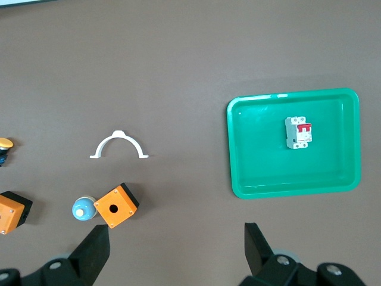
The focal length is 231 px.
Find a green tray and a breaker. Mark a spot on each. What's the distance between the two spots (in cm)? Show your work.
Green tray: pixel (250, 149), depth: about 61.5 cm
Breaker: pixel (298, 133), depth: about 54.1 cm
Offset across the image: about 10.4 cm
Depth offset = 61.5 - 54.1 = 7.4 cm
Straight-line distance = sqrt(offset across the image^2 + depth offset^2) = sqrt(10.4^2 + 7.4^2) = 12.8 cm
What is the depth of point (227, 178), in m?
0.62
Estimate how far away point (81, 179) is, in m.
0.63
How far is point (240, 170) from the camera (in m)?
0.62
